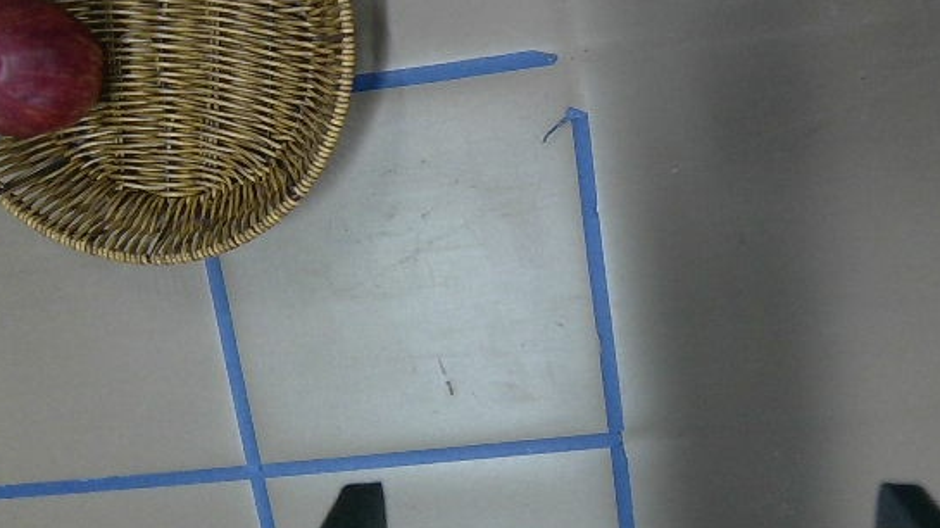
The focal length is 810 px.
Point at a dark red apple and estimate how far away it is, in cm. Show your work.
Position in the image: (47, 57)
Endpoints: (47, 0), (47, 131)
Span in the image = 131 - 0 = 131 px
Physical span ≈ 7.1 cm
Depth = focal length · physical span / span in the image = 810 · 7.1 / 131 = 43.9 cm
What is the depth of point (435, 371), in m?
0.506
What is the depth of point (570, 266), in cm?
48.6
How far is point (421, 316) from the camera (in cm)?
49.9
